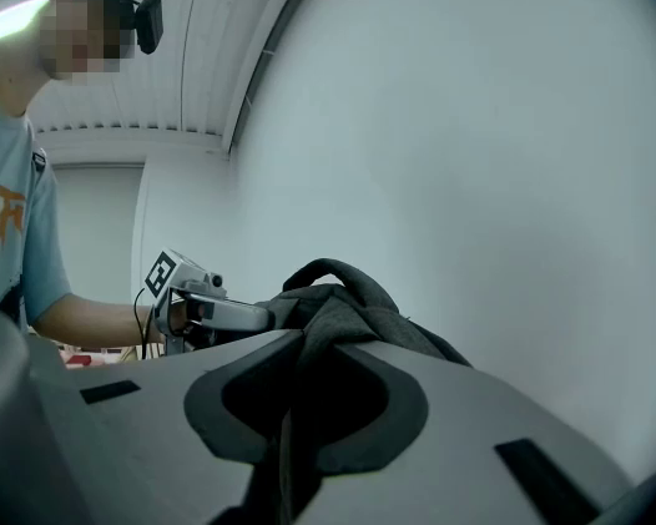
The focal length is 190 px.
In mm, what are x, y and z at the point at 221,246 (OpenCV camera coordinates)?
(-1174, -161, 1890)

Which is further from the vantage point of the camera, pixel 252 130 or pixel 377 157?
pixel 252 130

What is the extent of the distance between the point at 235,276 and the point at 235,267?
0.096m

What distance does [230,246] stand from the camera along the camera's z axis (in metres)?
1.929

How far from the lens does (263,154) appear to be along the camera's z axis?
42.11 inches

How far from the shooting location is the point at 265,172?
104.0 cm

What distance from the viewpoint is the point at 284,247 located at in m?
0.825

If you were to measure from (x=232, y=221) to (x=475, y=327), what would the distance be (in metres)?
2.238

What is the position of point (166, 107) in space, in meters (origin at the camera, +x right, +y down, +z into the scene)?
(-1.780, -1.684, 1.237)

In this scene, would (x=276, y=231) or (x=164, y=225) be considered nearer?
(x=276, y=231)

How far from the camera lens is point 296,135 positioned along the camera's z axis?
2.337 feet

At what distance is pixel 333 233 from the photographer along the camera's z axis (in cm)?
54.2

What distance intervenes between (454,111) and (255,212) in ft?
3.979

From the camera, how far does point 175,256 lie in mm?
202

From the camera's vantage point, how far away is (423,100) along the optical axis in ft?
0.877

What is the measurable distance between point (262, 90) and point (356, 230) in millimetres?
1647

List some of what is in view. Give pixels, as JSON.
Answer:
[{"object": "backpack", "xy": [328, 327]}]

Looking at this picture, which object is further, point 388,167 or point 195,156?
point 195,156
